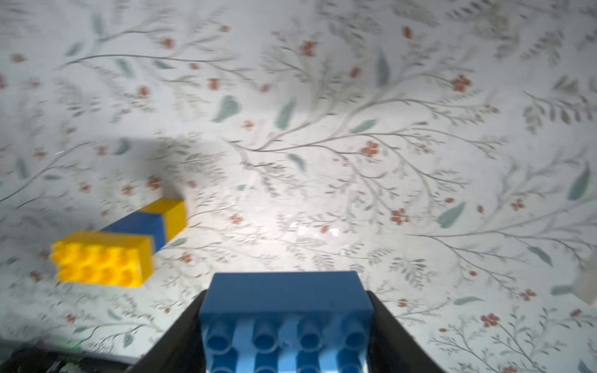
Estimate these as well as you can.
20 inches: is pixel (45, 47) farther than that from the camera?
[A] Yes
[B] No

B

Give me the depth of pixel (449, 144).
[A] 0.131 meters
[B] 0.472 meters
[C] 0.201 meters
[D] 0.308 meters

C

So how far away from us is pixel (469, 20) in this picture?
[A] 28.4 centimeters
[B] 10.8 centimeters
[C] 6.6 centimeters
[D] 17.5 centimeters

D

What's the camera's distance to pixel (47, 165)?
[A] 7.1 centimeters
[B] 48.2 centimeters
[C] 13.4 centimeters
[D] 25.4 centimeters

D

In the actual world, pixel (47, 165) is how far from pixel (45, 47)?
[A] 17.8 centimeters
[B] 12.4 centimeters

B

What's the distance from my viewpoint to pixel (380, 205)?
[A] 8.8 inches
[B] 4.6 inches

A

